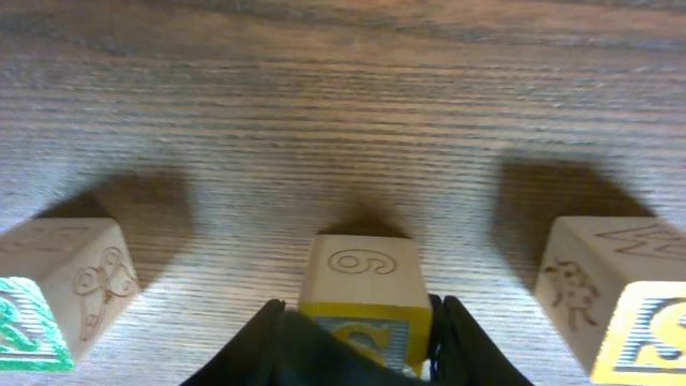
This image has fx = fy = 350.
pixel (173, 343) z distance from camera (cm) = 13
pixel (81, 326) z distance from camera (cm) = 9
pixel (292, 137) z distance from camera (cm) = 9
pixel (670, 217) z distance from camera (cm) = 10
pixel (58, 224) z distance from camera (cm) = 10
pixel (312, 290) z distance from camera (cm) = 8
